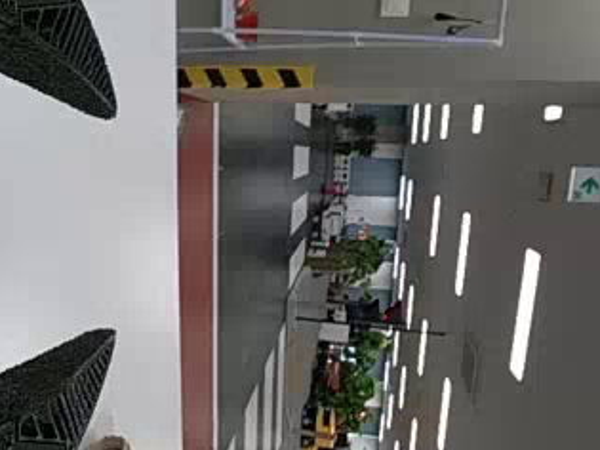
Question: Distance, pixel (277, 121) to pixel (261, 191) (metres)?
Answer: ~1.106 metres

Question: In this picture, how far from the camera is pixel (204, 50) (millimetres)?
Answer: It's about 2001 millimetres away.

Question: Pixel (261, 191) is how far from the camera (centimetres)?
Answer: Around 459.9 centimetres.

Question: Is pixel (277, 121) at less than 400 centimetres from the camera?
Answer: No

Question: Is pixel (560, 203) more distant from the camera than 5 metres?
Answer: No

